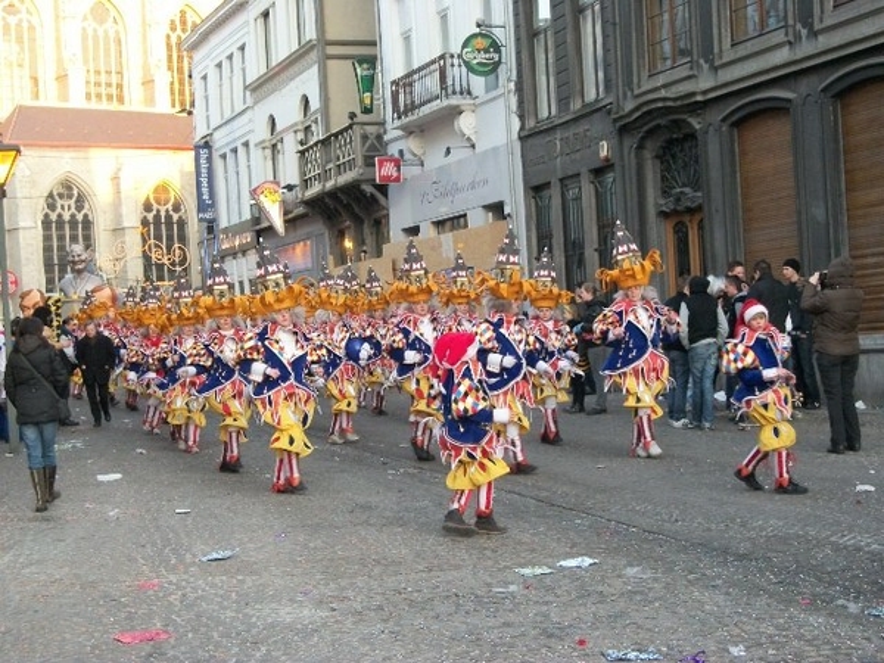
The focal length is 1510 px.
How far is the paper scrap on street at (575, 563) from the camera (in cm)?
932.8
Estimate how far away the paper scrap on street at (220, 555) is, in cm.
1021.9
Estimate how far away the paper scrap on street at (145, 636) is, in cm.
789.1
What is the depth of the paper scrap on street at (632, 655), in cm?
702.7
